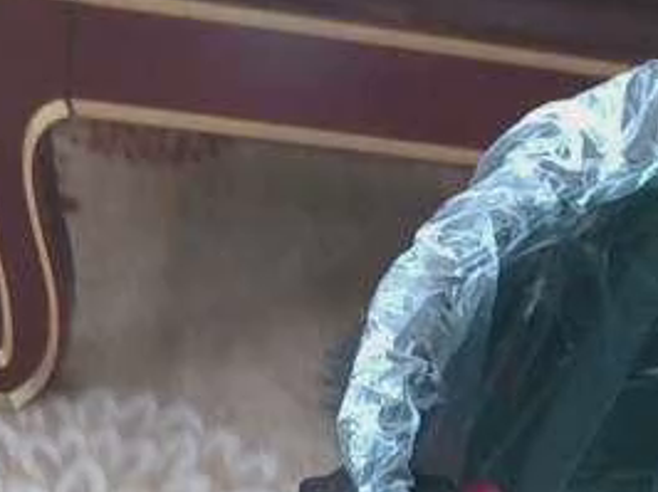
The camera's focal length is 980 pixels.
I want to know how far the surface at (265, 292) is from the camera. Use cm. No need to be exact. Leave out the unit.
116
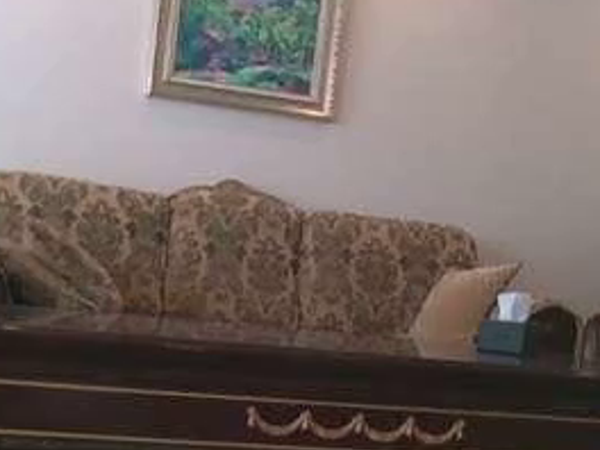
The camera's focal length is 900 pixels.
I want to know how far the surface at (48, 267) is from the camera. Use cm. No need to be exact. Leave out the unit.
289
